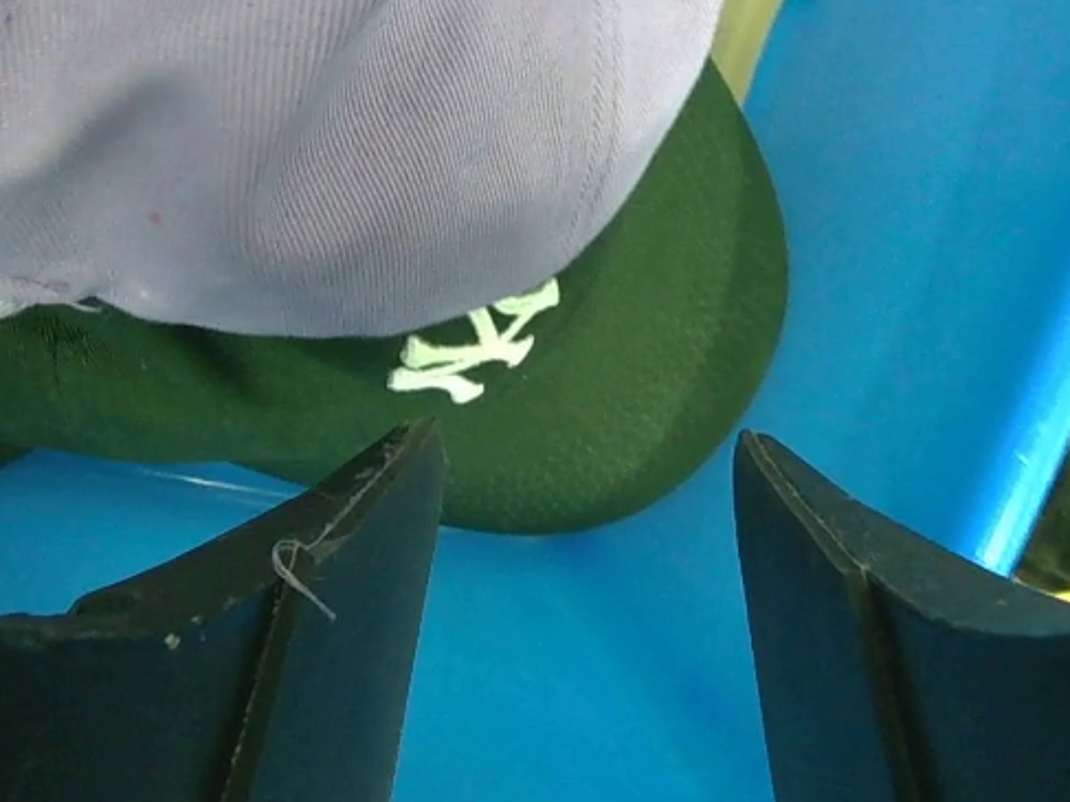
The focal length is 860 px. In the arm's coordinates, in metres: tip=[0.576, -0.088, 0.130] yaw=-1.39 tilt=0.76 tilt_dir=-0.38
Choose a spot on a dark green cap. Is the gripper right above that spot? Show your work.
Dark green cap: at (618, 361)
Spot straight below the gripper: (509, 386)
Error right in the image ≈ 0.036 m
Error up in the image ≈ -0.004 m
Image right, in the arm's axes = (cos(yaw), sin(yaw)) = (cos(-1.39), sin(-1.39)) = (0.180, -0.984)
Image up, in the arm's axes = (-sin(yaw), cos(yaw)) = (0.984, 0.180)
Move = error right · image right + error up · image up = 0.036 · (0.180, -0.984) + (-0.004) · (0.984, 0.180) = (0.003, -0.036) m
New position = tip + move = (0.576, -0.088) + (0.003, -0.036) = (0.579, -0.124) m
Distance to move = √(0.003² + (-0.036)²) = 0.036 m
Lined up (within 0.02 m)? 0.036 ≥ 0.02, so no
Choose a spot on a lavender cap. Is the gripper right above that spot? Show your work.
Lavender cap: at (291, 31)
Spot straight below the gripper: (509, 386)
Error right in the image ≈ -0.046 m
Error up in the image ≈ 0.063 m
Image right, in the arm's axes = (cos(yaw), sin(yaw)) = (cos(-1.39), sin(-1.39)) = (0.180, -0.984)
Image up, in the arm's axes = (-sin(yaw), cos(yaw)) = (0.984, 0.180)
Move = error right · image right + error up · image up = -0.046 · (0.180, -0.984) + 0.063 · (0.984, 0.180) = (0.054, 0.057) m
New position = tip + move = (0.576, -0.088) + (0.054, 0.057) = (0.630, -0.031) m
Distance to move = √(0.054² + 0.057²) = 0.079 m
Lined up (within 0.02 m)? 0.079 ≥ 0.02, so no
